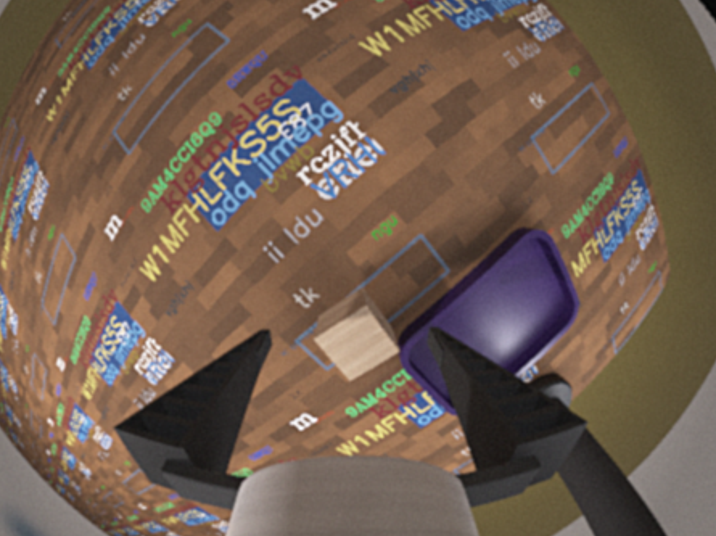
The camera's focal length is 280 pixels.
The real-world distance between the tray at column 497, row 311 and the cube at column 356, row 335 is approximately 5.2 inches.
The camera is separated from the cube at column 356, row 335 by 7.1 inches.
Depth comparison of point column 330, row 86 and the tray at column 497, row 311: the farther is the tray at column 497, row 311.
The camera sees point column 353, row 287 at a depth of 8.5 inches.
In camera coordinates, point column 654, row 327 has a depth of 40.8 inches.
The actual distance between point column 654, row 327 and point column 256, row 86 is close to 86.4 inches.
